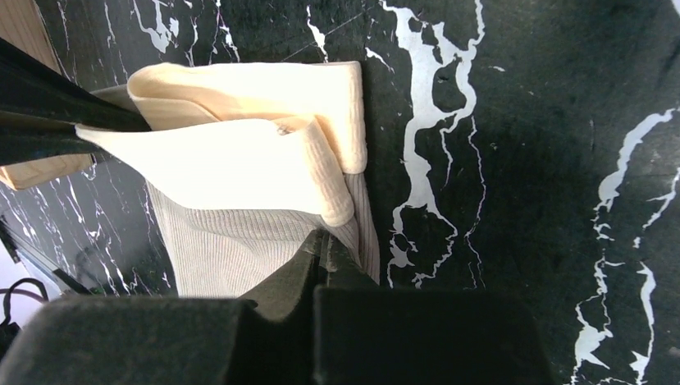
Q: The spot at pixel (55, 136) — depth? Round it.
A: 14 cm.
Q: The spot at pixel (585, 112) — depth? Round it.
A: 9 cm.
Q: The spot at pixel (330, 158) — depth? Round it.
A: 13 cm.
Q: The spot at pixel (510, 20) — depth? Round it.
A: 9 cm.
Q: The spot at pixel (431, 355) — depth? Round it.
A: 3 cm.
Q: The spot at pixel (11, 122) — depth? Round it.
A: 13 cm.
